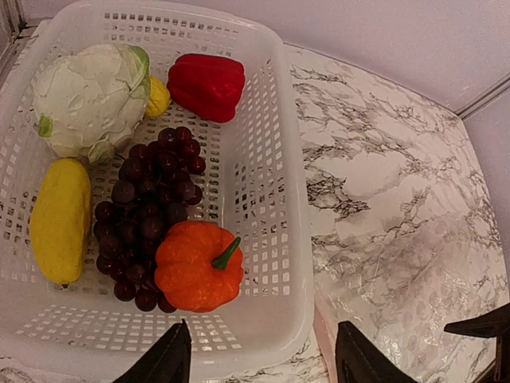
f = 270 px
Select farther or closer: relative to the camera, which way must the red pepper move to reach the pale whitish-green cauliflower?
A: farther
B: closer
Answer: B
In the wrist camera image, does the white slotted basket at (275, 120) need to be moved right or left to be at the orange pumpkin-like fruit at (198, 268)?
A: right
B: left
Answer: B
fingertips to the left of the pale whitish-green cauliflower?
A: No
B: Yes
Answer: A
